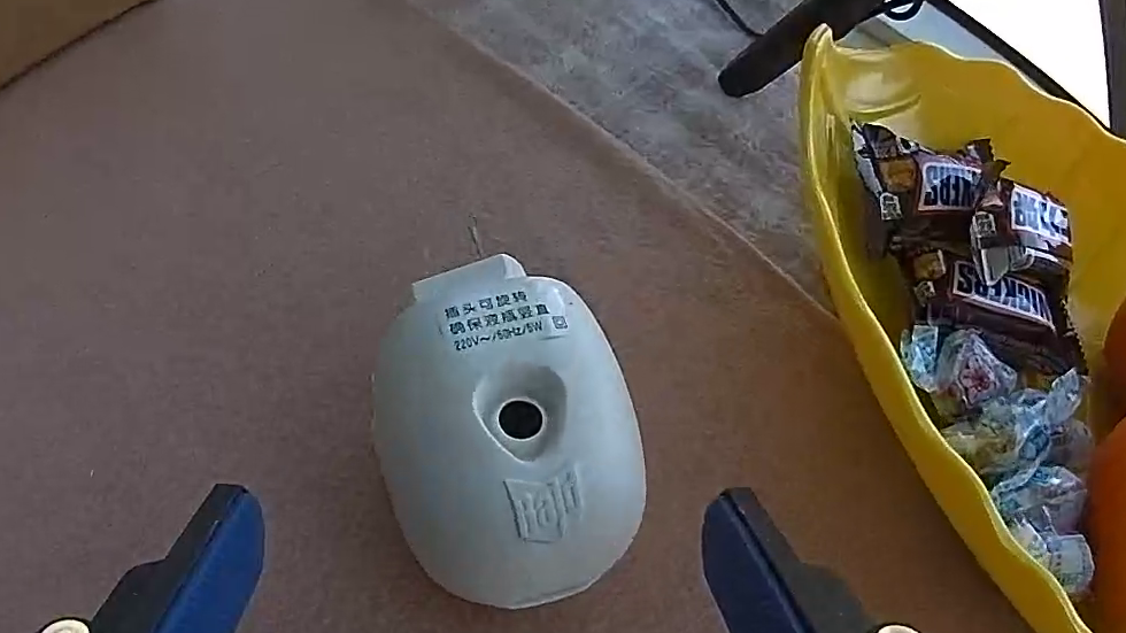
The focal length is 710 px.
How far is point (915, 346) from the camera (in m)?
0.170
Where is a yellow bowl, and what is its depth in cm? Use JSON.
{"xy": [856, 87], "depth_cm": 19.4}
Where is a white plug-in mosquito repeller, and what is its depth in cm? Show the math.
Pixel: (506, 419)
Edge pixels: (383, 474), (629, 393)
Size in the image = sqrt((629 - 383)^2 + (474 - 393)^2) = 259 px
Physical size ≈ 5.1 cm
Distance from the camera = focal length * physical size / size in the image = 710 * 5.1 / 259 = 14.0 cm
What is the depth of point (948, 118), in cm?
21.2
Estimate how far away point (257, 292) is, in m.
0.198
